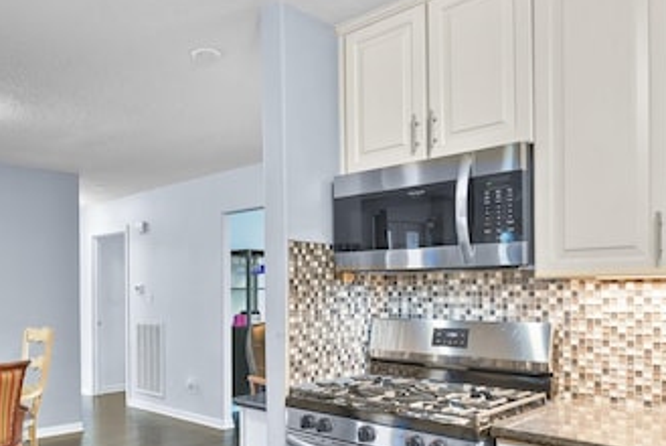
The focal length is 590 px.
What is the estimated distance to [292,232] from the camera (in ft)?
7.61

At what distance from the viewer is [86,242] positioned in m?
7.33

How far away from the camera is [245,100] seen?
11.8 ft

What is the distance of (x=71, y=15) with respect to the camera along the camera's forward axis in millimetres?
2412

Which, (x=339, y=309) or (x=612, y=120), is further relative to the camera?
(x=339, y=309)

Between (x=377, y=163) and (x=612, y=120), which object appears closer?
(x=612, y=120)

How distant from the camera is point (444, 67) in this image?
2340 millimetres

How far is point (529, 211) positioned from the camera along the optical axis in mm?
2110

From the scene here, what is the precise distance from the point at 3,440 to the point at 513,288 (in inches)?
106

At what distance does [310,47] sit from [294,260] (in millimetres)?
885

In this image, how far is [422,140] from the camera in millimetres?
2355

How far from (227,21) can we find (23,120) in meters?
1.98

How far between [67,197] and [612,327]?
15.5ft

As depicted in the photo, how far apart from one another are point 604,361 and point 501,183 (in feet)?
2.45

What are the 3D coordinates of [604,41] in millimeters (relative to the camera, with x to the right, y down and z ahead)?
(805, -538, 2044)

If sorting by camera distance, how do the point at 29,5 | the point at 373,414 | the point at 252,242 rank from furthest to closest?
the point at 252,242 > the point at 29,5 > the point at 373,414

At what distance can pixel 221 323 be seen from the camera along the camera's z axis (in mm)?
5485

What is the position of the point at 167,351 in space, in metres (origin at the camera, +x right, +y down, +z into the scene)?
(-1.77, 1.37, 5.96)

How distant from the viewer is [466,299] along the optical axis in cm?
257

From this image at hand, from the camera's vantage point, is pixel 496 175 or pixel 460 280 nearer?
pixel 496 175

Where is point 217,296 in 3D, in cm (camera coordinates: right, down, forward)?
(-113, 72, 555)

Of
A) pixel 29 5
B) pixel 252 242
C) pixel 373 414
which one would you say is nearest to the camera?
pixel 373 414

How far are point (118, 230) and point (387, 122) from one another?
5.20m
